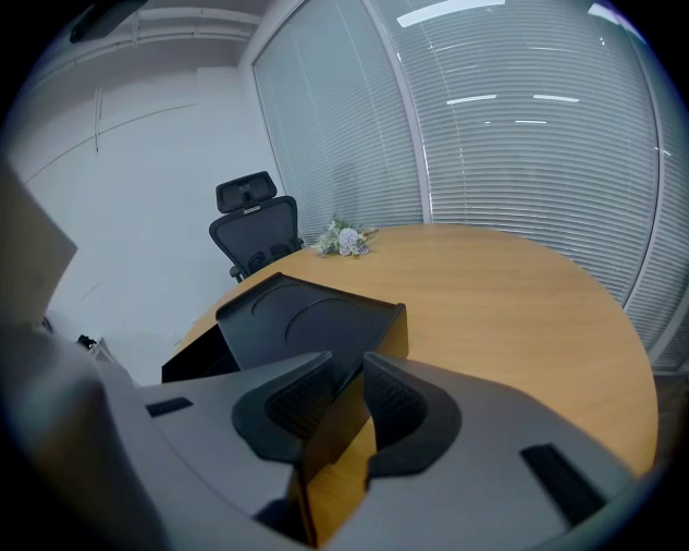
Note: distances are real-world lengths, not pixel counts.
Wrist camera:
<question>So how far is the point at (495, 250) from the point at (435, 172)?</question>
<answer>463 mm.</answer>
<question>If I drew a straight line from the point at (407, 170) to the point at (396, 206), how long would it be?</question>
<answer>185 mm.</answer>
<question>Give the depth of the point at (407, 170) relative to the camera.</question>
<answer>654 mm.</answer>
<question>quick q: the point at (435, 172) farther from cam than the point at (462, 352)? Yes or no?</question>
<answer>Yes.</answer>
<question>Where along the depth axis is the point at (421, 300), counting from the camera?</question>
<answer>256 mm.</answer>
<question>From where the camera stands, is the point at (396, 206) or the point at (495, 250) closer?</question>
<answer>The point at (495, 250).</answer>
